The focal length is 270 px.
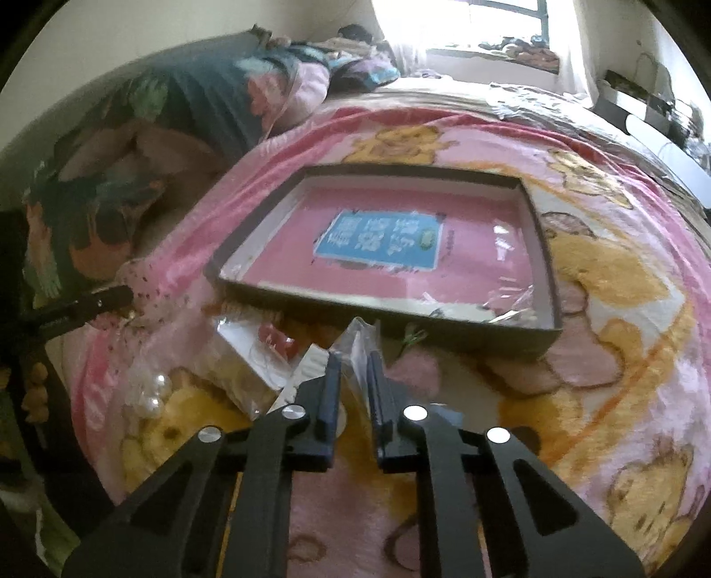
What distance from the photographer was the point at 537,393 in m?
0.151

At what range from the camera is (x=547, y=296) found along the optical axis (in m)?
0.172

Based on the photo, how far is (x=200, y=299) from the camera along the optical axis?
0.266 metres

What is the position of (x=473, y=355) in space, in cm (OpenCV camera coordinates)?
(8.7, 4.5, 18.0)

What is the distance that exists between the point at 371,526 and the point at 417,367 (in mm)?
101

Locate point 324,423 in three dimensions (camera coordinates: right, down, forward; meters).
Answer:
(-0.009, 0.040, 0.077)

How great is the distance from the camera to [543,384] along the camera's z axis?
0.507 ft

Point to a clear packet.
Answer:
(358, 343)

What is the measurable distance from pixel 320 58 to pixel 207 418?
123.4cm

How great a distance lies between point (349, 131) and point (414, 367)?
0.562m

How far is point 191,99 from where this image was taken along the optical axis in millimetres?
331

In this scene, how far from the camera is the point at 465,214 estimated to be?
28.8 cm

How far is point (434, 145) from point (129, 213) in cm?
56.8

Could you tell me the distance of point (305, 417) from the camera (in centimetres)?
7.7

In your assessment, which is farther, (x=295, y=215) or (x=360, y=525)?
(x=295, y=215)

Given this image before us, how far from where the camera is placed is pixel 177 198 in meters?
0.493

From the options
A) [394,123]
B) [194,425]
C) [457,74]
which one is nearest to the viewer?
[194,425]

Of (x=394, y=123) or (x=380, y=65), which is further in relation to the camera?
(x=380, y=65)
